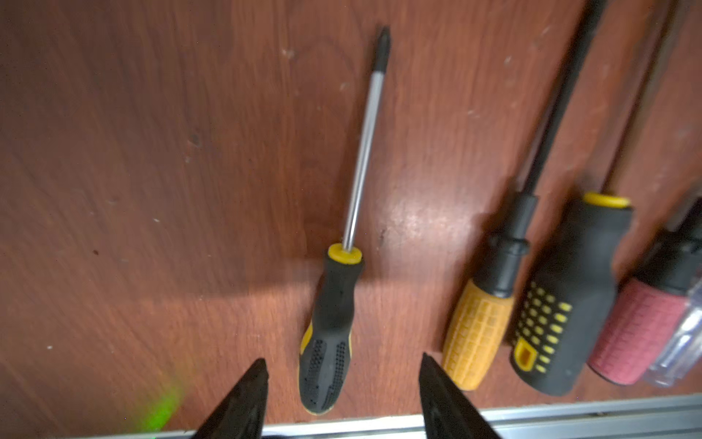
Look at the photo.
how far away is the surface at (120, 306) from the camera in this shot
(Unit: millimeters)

119 mm

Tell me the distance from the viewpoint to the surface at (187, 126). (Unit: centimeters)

9.0 cm

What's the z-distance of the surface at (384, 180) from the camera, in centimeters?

10.3 cm

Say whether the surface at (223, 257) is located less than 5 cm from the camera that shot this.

No

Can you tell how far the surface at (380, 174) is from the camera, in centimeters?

10.1 cm

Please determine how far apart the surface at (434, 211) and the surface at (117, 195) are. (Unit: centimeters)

13.2 cm

